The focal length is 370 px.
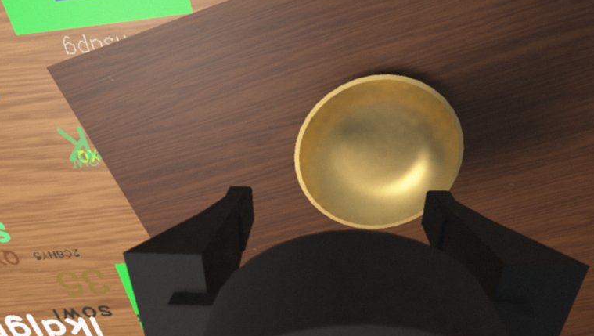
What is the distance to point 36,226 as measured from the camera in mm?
317

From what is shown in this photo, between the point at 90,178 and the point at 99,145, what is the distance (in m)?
0.032

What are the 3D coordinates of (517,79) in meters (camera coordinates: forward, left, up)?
(0.248, -0.150, 0.060)

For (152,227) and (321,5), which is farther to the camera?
(152,227)

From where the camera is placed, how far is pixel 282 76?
254 mm

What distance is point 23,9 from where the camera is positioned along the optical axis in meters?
0.243

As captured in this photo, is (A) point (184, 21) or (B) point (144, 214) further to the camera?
(B) point (144, 214)

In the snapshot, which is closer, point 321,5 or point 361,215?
point 321,5

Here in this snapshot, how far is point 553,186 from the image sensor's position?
0.923 feet

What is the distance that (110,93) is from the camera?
264 mm

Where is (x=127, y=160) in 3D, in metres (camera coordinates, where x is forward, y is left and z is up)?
(0.286, 0.130, 0.005)

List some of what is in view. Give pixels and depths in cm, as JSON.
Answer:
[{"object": "bowl", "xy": [378, 150], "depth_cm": 27.0}]

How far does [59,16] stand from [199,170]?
0.135 m

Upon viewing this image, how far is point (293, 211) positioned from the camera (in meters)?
0.300

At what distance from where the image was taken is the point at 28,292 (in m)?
0.350

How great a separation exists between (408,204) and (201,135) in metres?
0.163

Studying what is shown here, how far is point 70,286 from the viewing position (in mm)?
345

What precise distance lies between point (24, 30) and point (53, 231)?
0.164 meters
